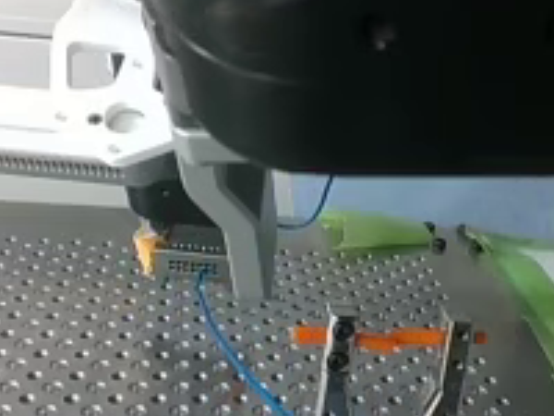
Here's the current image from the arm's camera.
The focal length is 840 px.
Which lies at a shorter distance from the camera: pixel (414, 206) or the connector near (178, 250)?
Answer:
connector near (178, 250)
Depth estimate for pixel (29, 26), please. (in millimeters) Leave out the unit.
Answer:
1036
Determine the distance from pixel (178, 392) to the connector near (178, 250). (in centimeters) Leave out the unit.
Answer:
8.0
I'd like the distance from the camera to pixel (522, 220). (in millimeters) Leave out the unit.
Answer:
746
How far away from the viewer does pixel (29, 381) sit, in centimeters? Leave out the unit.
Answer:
42.5
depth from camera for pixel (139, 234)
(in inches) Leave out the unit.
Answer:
18.7
